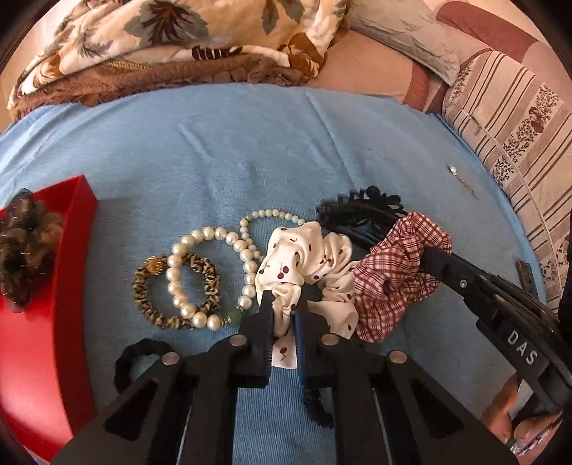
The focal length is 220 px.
Of the spot at pixel column 125, row 379 and the spot at pixel column 363, row 210, the one farther from the camera is the spot at pixel column 363, row 210.
The distance between the lens and the spot at pixel column 471, row 203 is 0.260 meters.
From where the picture was taken, the spot at pixel column 213, row 258 is about 0.149 meters away.
From the camera's viewpoint, the closer of the spot at pixel column 307, row 106 and the spot at pixel column 193, row 290 is the spot at pixel column 193, row 290.
The spot at pixel column 394, row 122 is at a depth of 0.327 meters.
